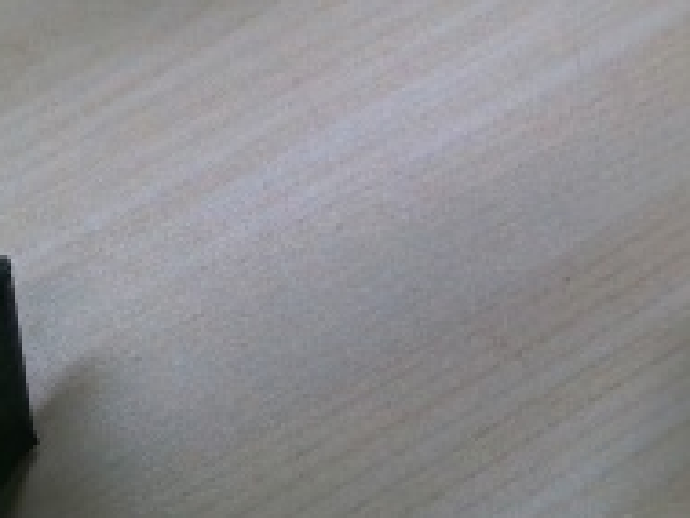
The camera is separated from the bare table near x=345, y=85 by 12.6 cm.
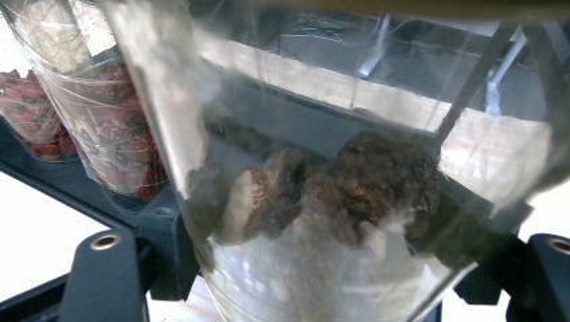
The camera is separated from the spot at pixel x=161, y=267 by 7.1 cm.
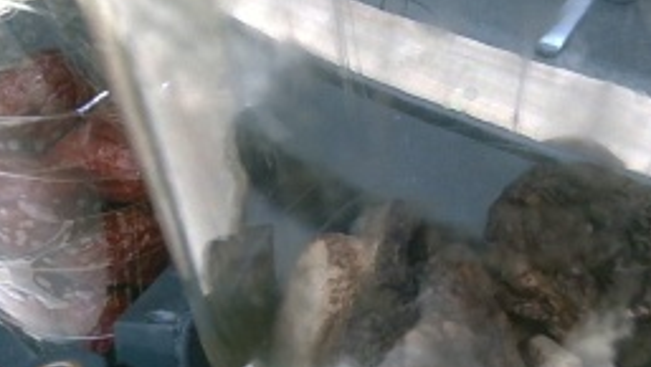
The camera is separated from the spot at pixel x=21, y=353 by 17.9 cm.
